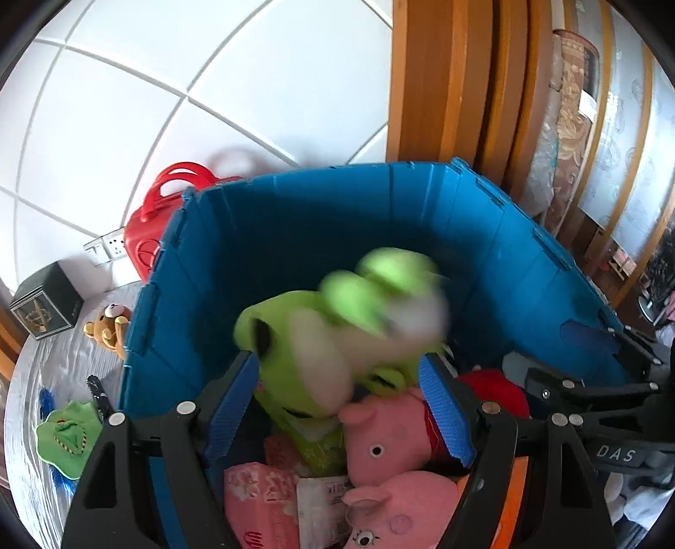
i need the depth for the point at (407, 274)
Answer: about 22.1 centimeters
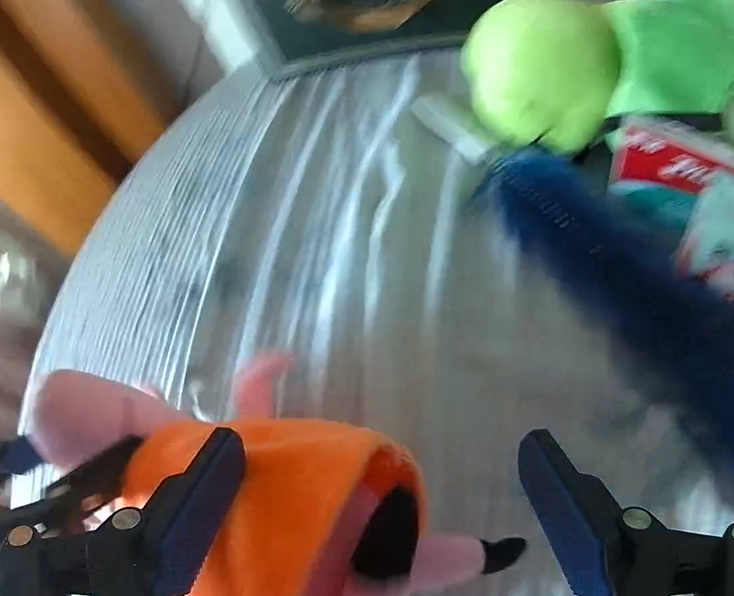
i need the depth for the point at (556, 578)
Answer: about 14.3 centimeters
